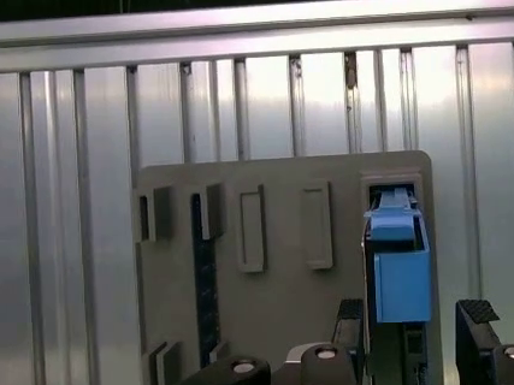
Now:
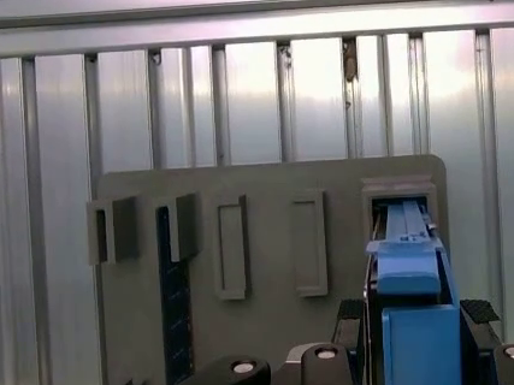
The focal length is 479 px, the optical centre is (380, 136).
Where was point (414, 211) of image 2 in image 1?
[403, 194]
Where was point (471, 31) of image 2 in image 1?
[452, 47]
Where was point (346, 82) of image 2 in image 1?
[347, 89]
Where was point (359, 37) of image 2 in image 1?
[358, 52]
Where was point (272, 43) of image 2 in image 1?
[285, 57]
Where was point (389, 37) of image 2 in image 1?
[384, 52]
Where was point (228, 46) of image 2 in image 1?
[247, 59]
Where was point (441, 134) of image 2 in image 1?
[427, 133]
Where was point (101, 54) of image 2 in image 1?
[140, 66]
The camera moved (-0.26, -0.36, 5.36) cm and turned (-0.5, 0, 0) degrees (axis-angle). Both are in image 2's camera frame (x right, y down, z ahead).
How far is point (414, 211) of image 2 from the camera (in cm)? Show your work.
Match in image 1: (403, 194)
Lens distortion: small
Corrected for the turn = (403, 194) rotated by (0.5, 0, 0) degrees = (403, 190)
Shift in y = 190 - 211 = -21 px
Pixels from centre = 190 - 136 = 54 px
Depth = (focal length * move down - pixels from centre * move ahead) / shift = (479 * (-0.36) - 54 * 5.36) / (-21) = (-172.44 - 289.44) / (-21) = -461.88 / (-21) = 22.0 cm
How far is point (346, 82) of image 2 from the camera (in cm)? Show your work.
Match in image 1: (347, 89)
Lens distortion: small
Corrected for the turn = (347, 89) rotated by (0.5, 0, 0) degrees = (347, 85)
Shift in y = 85 - 82 = 3 px, too small to triangulate
Depth by eye: about 29.0 cm
